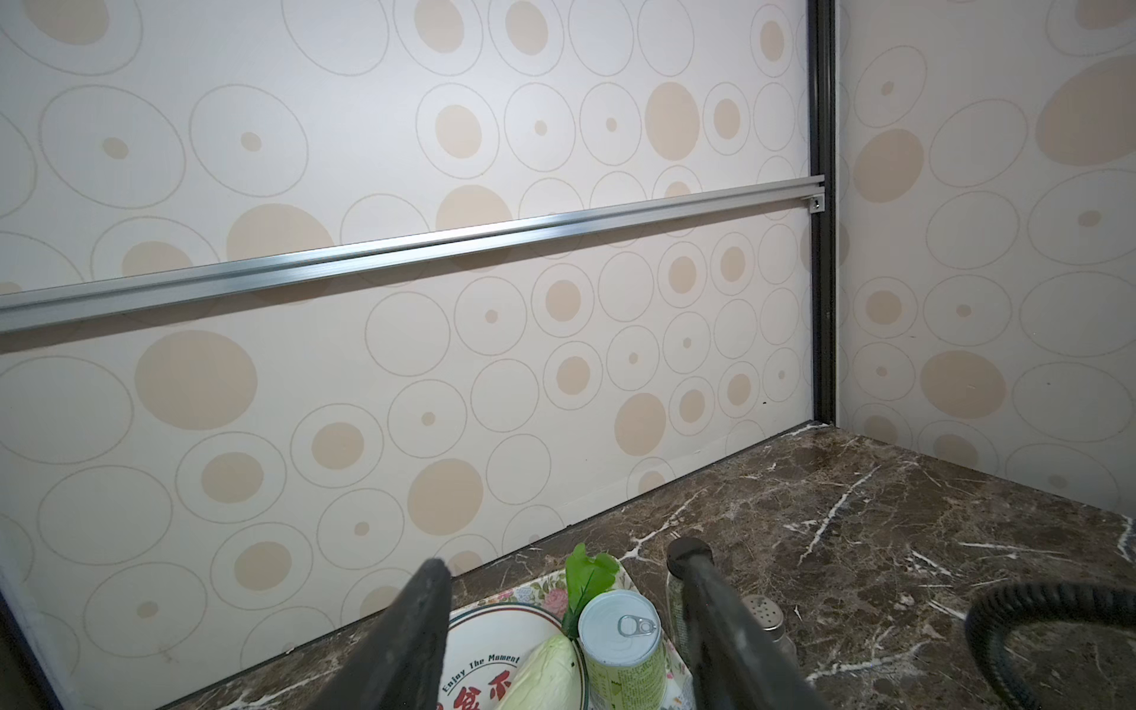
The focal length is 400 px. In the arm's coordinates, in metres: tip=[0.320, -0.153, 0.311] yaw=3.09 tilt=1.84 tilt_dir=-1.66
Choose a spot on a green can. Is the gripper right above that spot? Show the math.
Green can: at (621, 632)
Spot straight below the gripper: below the image
Offset right in the image ≈ 0.024 m
Offset up in the image ≈ 0.223 m
Image right, in the arm's axes = (cos(yaw), sin(yaw)) = (cos(3.09), sin(3.09)) = (-0.999, 0.052)
Image up, in the arm's axes = (-sin(yaw), cos(yaw)) = (-0.052, -0.999)
Move = offset right × image right + offset up × image up = 0.024 × (-0.999, 0.052) + 0.223 × (-0.052, -0.999) = (-0.036, -0.222) m
Goal = tip + move = (0.320, -0.153) + (-0.036, -0.222) = (0.284, -0.375) m
Length of the move = √((-0.036)² + (-0.222)²) = 0.225 m
Lined up (within 0.02 m)? 0.225 ≥ 0.02, so no
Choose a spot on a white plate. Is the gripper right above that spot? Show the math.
White plate: at (494, 637)
Spot straight below the gripper: below the image
Offset right in the image ≈ -0.110 m
Offset up in the image ≈ 0.285 m
Image right, in the arm's axes = (cos(yaw), sin(yaw)) = (cos(3.09), sin(3.09)) = (-0.999, 0.052)
Image up, in the arm's axes = (-sin(yaw), cos(yaw)) = (-0.052, -0.999)
Move = offset right × image right + offset up × image up = -0.110 × (-0.999, 0.052) + 0.285 × (-0.052, -0.999) = (0.095, -0.290) m
Goal = tip + move = (0.320, -0.153) + (0.095, -0.290) = (0.415, -0.443) m
Length of the move = √(0.095² + (-0.290)²) = 0.305 m
Lined up (within 0.02 m)? 0.305 ≥ 0.02, so no
